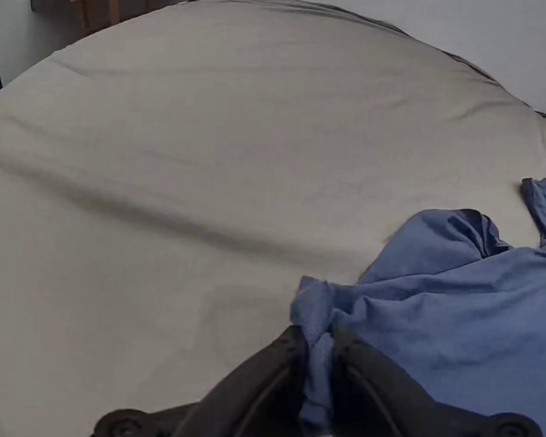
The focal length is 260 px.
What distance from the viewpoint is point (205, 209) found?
0.218 meters

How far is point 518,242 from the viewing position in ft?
0.763

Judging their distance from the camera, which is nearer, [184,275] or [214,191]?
[184,275]

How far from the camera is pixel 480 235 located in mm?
214

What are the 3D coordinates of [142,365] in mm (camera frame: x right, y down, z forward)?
(-89, 94, 144)

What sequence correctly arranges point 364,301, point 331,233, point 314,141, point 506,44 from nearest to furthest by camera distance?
point 364,301 → point 331,233 → point 314,141 → point 506,44

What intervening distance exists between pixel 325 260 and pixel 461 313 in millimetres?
116

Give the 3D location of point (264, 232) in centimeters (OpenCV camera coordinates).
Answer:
(-0.7, 1.1, 21.1)

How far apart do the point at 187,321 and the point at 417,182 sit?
0.896 ft

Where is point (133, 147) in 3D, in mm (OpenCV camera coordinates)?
(-153, -74, 256)

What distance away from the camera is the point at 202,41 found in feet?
1.543

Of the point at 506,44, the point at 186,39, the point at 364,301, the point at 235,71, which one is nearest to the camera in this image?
the point at 364,301

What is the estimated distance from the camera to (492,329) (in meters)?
0.143

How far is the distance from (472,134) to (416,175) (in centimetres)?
25.1

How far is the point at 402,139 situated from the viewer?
320 millimetres

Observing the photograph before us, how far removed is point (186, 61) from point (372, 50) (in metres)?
0.485

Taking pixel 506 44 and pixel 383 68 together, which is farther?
pixel 506 44

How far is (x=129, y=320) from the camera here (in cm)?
15.9

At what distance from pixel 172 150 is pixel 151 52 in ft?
1.093

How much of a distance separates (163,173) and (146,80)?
0.226 m

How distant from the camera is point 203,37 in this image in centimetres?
48.8

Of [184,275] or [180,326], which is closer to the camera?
[180,326]

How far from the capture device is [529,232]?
24.6 cm
